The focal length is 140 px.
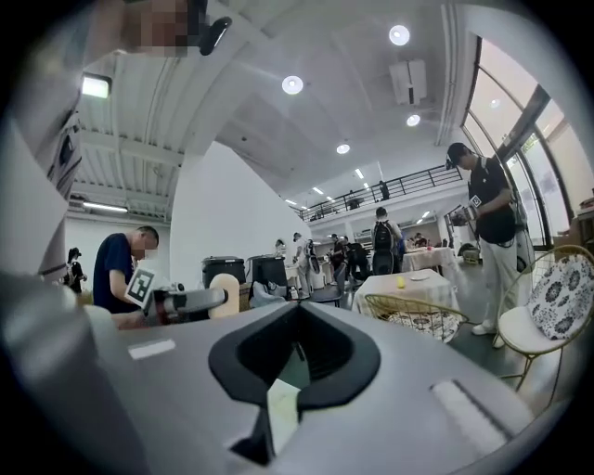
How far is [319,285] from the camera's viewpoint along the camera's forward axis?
399.1cm

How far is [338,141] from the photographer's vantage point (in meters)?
5.19

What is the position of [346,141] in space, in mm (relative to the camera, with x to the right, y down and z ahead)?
(1967, -3948, 5156)

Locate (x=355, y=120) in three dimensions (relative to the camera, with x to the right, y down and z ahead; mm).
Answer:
(2059, -4233, 4133)

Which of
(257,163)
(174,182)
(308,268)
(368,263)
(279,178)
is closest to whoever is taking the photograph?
(174,182)

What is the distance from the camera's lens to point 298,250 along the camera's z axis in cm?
376.6

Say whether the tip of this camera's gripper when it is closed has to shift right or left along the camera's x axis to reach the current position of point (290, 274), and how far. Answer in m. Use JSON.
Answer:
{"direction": "left", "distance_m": 0.248}

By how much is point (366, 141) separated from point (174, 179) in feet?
21.82

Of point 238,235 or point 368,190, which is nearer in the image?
point 238,235

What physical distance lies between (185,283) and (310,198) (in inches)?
340.94

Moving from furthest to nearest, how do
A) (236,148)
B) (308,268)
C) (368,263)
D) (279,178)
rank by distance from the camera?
(279,178), (236,148), (308,268), (368,263)

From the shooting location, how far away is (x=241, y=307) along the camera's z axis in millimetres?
1505

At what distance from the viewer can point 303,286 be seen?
355.9cm

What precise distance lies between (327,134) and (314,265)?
16.652 feet

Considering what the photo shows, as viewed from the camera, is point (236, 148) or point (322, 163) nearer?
point (236, 148)

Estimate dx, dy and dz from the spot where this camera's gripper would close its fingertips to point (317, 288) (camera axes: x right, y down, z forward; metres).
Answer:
(0.526, 1.538, 3.852)

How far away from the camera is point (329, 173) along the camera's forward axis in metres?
7.13

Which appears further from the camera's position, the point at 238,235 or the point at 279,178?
the point at 279,178

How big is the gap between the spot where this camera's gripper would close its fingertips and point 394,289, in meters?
0.98

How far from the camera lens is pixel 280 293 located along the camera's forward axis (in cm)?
153.2

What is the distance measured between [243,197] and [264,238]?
1.02 m

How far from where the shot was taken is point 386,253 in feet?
6.01

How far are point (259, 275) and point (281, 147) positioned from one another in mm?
5577

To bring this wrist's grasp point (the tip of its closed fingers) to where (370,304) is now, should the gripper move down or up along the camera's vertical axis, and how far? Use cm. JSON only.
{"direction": "down", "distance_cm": 41.0}

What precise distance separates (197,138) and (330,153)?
19.379ft

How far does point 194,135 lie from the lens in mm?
1307

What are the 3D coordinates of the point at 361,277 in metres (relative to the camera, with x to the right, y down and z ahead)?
(1.386, 0.990, 2.949)
